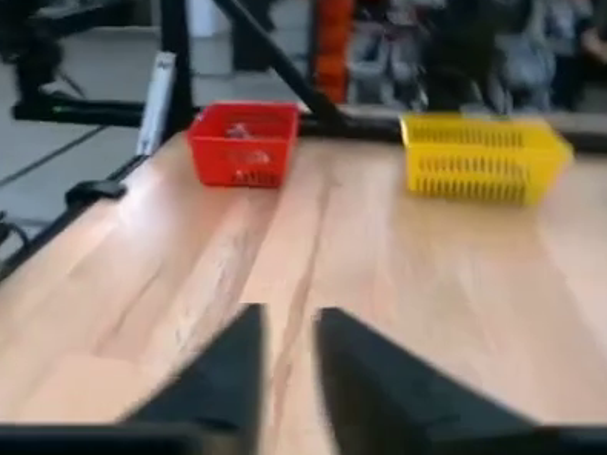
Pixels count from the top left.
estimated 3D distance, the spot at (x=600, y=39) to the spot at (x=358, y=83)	851 mm
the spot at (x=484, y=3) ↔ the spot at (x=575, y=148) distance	311 mm
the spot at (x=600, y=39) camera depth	1933 mm
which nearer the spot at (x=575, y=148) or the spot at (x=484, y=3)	the spot at (x=484, y=3)
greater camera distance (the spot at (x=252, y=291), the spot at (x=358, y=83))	the spot at (x=358, y=83)
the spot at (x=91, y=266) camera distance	385 mm
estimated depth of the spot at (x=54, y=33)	704 mm
